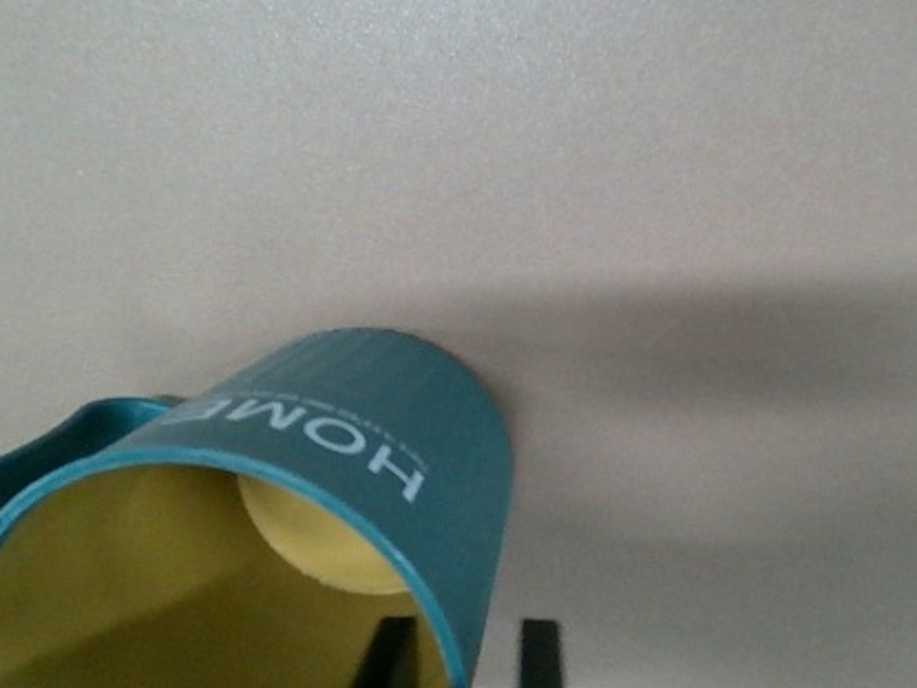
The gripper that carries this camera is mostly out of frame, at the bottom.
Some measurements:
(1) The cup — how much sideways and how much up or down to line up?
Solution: 6.7 centimeters to the left, 0.9 centimeters up.
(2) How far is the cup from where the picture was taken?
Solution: ~19.5 centimeters.
